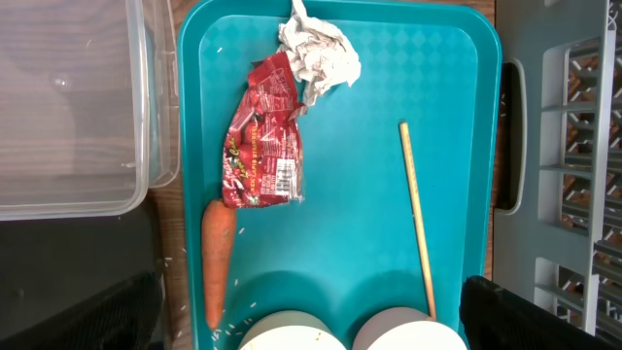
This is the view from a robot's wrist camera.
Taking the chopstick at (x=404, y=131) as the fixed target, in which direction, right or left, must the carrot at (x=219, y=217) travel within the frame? right
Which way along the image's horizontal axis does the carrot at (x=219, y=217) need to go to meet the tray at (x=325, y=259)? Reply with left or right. right
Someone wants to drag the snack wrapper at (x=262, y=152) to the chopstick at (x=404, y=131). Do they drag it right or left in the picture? right
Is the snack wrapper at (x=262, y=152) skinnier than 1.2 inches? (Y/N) N
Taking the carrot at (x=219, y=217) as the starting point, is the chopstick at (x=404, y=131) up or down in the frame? up
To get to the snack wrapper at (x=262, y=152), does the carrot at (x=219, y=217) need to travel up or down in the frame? up
